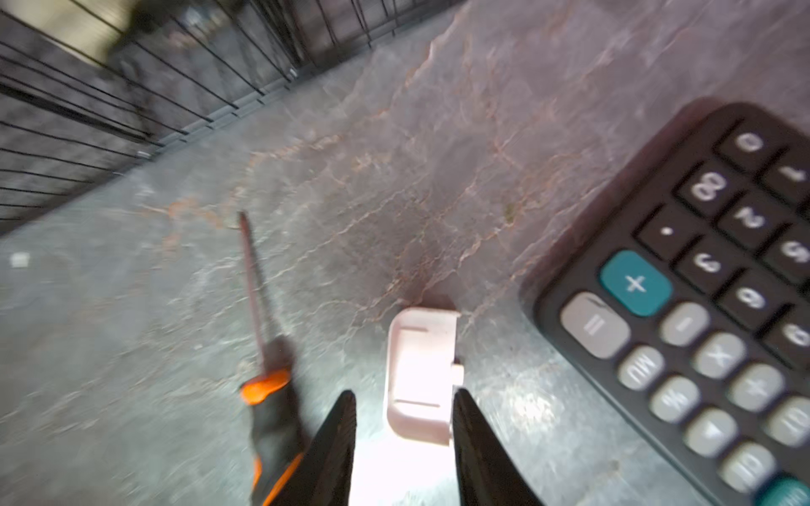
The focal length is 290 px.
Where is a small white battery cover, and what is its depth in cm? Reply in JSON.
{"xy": [420, 376], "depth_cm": 12.6}
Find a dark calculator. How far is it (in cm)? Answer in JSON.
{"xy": [701, 315], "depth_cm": 10.4}
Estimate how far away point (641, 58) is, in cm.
12.7
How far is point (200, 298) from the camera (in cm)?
14.5
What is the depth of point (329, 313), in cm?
13.8
